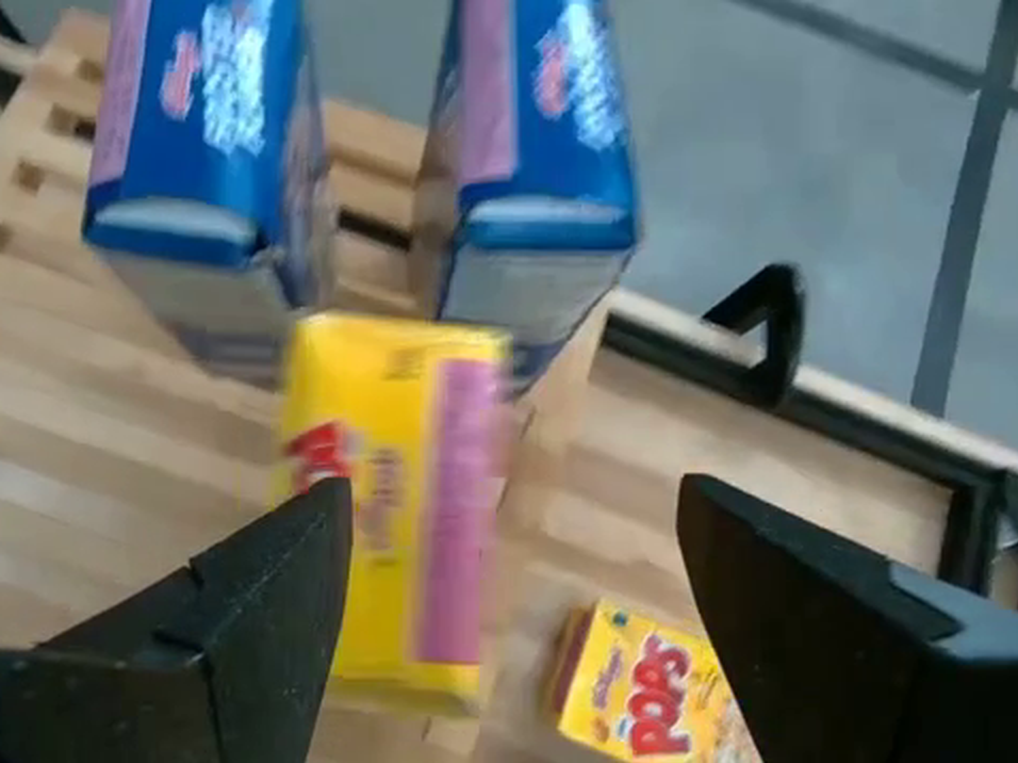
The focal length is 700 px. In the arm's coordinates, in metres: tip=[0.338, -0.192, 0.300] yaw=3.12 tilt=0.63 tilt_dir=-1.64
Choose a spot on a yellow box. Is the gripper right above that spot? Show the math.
Yellow box: pixel (392, 501)
Spot straight below the gripper: (470, 544)
Offset right in the picture ~ -0.020 m
Offset up in the picture ~ 0.001 m
Picture right, in the arm's axes = (cos(yaw), sin(yaw)) = (cos(3.12), sin(3.12)) = (-1.000, 0.022)
Picture up, in the arm's axes = (-sin(yaw), cos(yaw)) = (-0.022, -1.000)
Move = offset right * picture right + offset up * picture up = -0.020 * (-1.000, 0.022) + 0.001 * (-0.022, -1.000) = (0.020, -0.001) m
Target = tip + move = (0.338, -0.192) + (0.020, -0.001) = (0.358, -0.193) m
Distance to move = sqrt(0.020**2 + (-0.001)**2) = 0.02002 m
Lined up (within 0.02 m)? 0.02002 >= 0.02, so no
